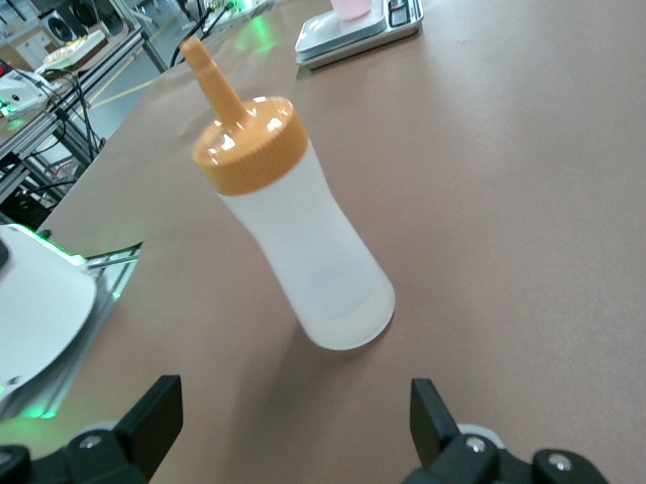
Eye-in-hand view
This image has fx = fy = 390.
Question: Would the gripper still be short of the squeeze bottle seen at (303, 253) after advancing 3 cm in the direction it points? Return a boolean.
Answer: True

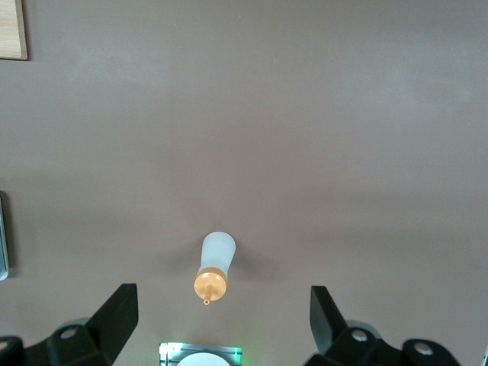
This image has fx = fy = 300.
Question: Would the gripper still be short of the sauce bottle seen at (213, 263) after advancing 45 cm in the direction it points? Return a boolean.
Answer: False

